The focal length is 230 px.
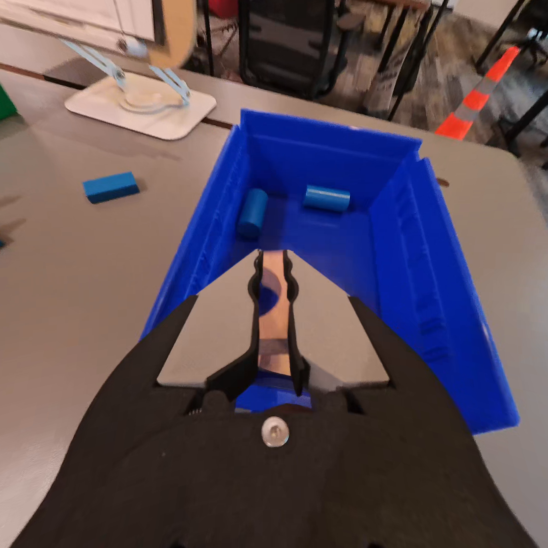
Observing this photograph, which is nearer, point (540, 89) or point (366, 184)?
point (366, 184)

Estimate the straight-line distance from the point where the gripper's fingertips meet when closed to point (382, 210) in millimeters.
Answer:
227

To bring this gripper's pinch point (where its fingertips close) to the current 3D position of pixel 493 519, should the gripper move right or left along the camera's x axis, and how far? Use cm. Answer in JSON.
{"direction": "right", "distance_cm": 4.0}

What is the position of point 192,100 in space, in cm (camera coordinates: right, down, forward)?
(-15.9, -33.8, 44.8)

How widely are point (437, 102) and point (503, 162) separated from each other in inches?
106.90

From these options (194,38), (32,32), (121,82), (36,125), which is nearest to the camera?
(194,38)

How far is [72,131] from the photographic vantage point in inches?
14.65

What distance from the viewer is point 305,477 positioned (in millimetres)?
43

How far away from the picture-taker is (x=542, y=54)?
321.7 centimetres

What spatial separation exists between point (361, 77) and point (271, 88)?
1826mm

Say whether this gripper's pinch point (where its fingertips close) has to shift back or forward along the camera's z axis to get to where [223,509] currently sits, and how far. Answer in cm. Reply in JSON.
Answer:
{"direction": "back", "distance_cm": 11.3}

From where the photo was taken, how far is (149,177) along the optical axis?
0.34 meters

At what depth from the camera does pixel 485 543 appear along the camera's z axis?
37 mm

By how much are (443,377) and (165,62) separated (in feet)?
1.42

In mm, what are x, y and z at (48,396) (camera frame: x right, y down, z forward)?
(-192, 104, 196)

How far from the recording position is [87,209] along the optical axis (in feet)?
0.98

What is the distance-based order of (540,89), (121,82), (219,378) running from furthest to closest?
(540,89)
(121,82)
(219,378)

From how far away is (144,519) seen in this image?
39mm

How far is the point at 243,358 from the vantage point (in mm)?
69

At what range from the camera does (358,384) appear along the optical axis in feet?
0.21

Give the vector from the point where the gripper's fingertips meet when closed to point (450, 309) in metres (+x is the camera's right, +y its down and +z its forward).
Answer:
(0.136, 0.042, 0.024)

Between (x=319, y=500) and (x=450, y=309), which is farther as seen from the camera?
(x=450, y=309)

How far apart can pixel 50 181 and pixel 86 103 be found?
19.9 centimetres

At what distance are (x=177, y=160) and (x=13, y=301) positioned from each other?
269 mm

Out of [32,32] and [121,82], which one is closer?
[121,82]

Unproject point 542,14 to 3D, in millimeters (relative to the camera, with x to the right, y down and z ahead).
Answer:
(3337, -3223, 2858)

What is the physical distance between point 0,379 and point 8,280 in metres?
0.10
